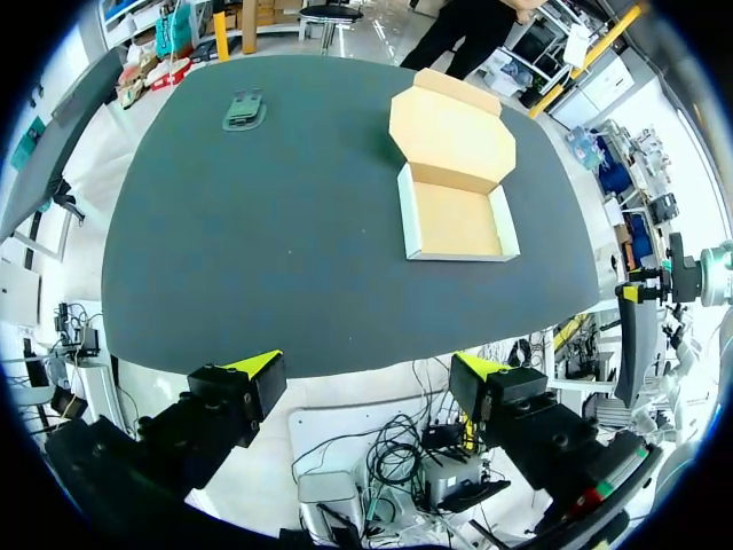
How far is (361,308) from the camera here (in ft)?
1.010

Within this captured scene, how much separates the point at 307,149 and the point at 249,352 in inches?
12.26

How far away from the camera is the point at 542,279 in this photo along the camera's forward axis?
406 mm

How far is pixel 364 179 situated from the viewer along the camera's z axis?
35.7 centimetres

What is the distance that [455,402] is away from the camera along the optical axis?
0.967 meters

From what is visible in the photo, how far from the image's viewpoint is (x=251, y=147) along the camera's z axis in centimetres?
32.6

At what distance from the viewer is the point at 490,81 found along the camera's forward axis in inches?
78.86

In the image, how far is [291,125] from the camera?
1.157 ft

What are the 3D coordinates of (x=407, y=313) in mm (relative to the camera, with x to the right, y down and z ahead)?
(52, 60, 321)

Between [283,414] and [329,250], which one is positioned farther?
[283,414]

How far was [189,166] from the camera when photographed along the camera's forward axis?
0.956ft

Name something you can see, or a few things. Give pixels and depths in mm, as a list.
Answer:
- metal phone stand [243,109]: 320 mm

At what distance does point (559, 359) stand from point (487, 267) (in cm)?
166.3

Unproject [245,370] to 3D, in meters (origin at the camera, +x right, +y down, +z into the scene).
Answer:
(-0.048, 0.040, 0.081)

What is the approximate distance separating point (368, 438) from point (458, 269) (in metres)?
0.870

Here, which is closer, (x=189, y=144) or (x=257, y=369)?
(x=257, y=369)

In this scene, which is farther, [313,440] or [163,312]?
[313,440]

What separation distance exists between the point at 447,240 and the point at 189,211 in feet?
1.305
